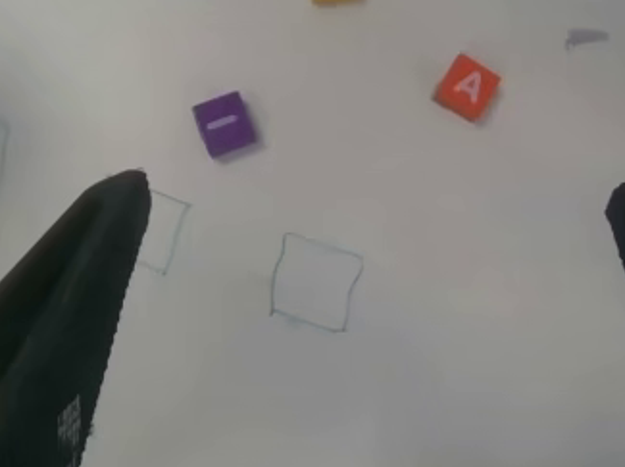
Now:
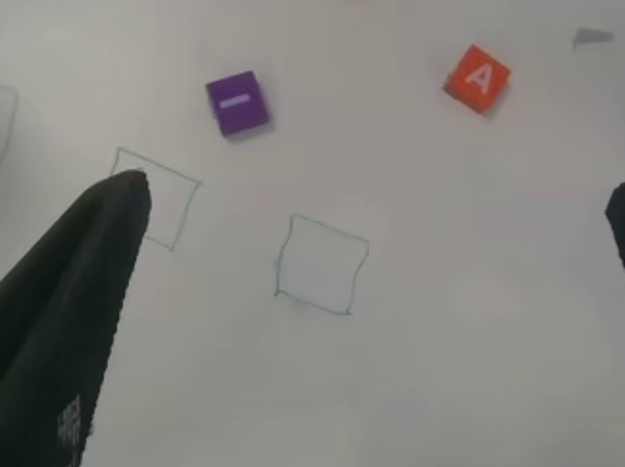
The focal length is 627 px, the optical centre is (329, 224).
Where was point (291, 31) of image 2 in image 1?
[276, 48]
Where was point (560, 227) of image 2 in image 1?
[558, 234]
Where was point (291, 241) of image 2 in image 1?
[284, 259]
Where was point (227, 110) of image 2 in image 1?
[215, 131]
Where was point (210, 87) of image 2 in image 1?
[196, 110]
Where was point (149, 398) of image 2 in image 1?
[148, 422]
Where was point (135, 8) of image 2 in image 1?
[120, 33]
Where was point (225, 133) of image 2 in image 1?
[214, 154]
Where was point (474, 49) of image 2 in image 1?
[461, 56]
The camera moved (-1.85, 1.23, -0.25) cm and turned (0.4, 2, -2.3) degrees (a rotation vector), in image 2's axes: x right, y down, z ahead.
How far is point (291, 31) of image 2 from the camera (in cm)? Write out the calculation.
Match in image 1: (276, 48)
Lens distortion: small
Corrected for the turn = (276, 48) rotated by (-0.4, -2, 2.3) degrees = (261, 50)
Disparity in x = 261 - 291 = -30 px
Pixels from centre = 261 - 329 = -68 px
Depth = (focal length × move right - pixels from centre × move ahead) / disparity = (627 × (-1.85) - (-68) × (-0.25)) / (-30) = (-1159.95 - 17) / (-30) = -1176.95 / (-30) = 39.2 cm
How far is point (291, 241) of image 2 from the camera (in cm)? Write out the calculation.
Match in image 1: (284, 259)
Lens distortion: small
Corrected for the turn = (284, 259) rotated by (-0.4, -2, 2.3) degrees = (260, 261)
Disparity in x = 260 - 291 = -31 px
Pixels from centre = 260 - 329 = -69 px
Depth = (focal length × move right - pixels from centre × move ahead) / disparity = (627 × (-1.85) - (-69) × (-0.25)) / (-31) = (-1159.95 - 17.25) / (-31) = -1177.2 / (-31) = 38.0 cm
